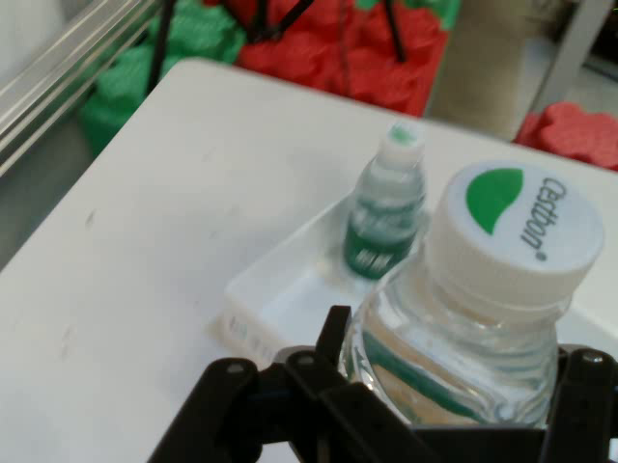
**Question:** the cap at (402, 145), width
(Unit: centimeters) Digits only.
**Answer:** 3.1

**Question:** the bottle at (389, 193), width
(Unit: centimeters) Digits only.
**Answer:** 5.3

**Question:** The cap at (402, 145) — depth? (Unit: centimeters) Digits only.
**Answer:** 41.8

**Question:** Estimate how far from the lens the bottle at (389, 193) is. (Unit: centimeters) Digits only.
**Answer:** 44.2

